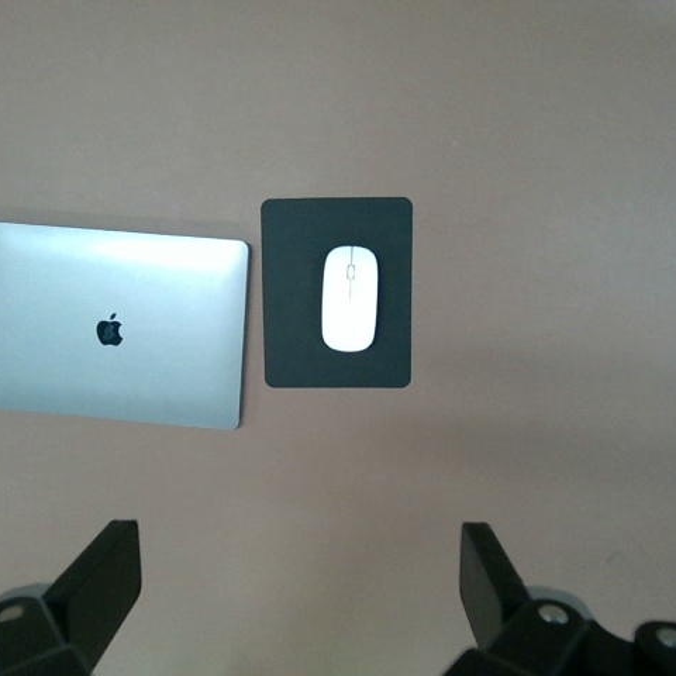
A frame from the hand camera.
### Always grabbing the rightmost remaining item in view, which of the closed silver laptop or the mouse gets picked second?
The closed silver laptop.

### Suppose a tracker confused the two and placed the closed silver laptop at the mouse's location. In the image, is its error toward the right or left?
Right.

